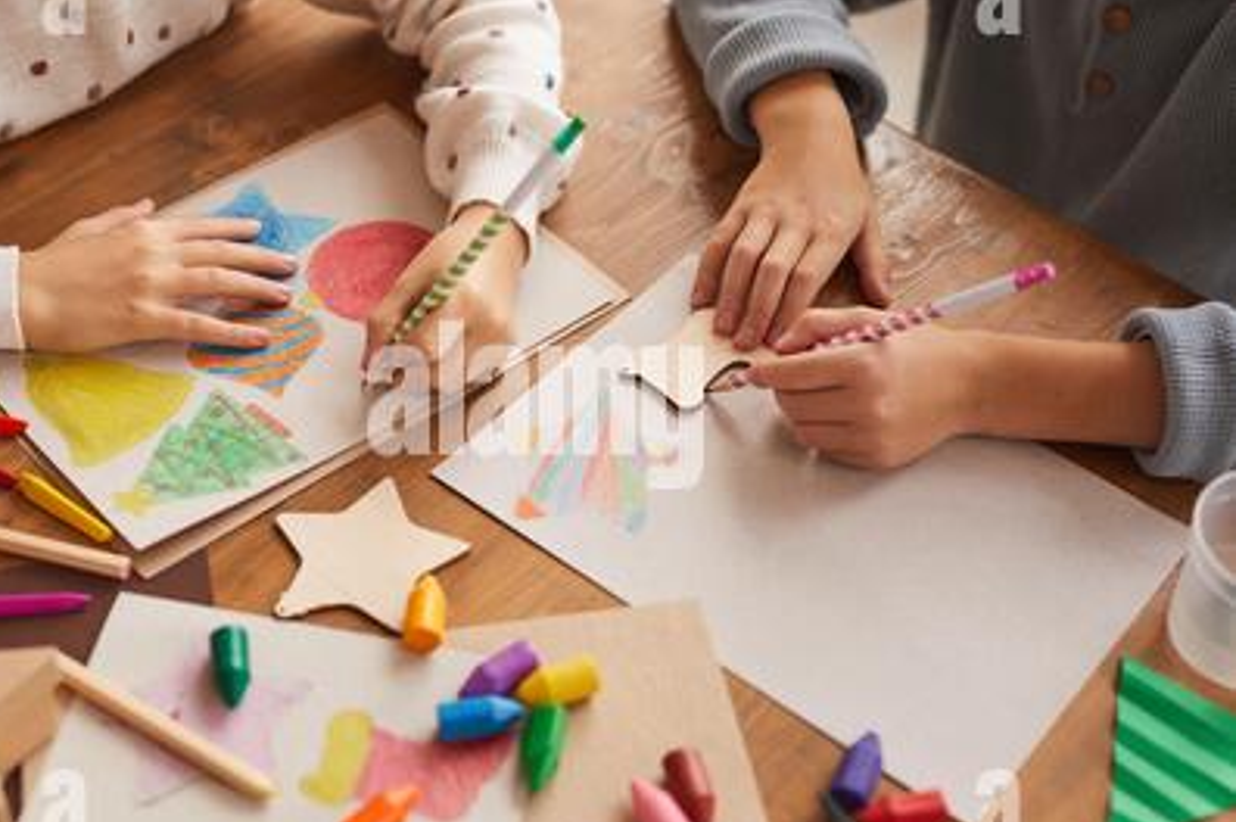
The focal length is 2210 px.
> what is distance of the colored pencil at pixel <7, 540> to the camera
Roughly 95.5 cm.
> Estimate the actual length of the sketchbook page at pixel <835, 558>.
Roughly 28.8 cm.
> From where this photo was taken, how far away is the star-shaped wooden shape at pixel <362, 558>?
Roughly 96.0 cm.
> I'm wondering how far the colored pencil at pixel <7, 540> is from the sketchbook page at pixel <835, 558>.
Roughly 35.9 cm.
